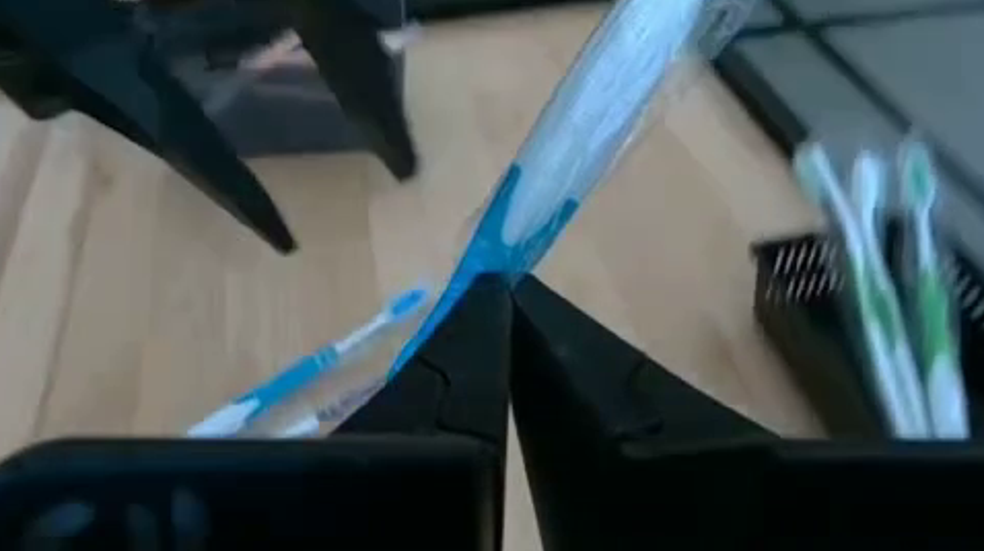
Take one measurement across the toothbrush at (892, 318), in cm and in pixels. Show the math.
True size ≈ 14.1 cm
Edge pixels: (863, 151), (908, 410)
Size in pixels = √((908 − 863)² + (410 − 151)²) = 263 px
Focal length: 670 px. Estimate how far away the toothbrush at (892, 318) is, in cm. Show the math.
Distance = focal length × true size / size in pixels = 670 × 14.1 / 263 = 35.9 cm
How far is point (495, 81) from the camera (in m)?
0.549
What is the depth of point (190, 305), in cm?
39.9
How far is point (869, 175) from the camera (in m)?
0.366
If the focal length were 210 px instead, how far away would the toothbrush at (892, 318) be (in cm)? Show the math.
Distance = focal length × true size / size in pixels = 210 × 14.1 / 263 = 11.3 cm
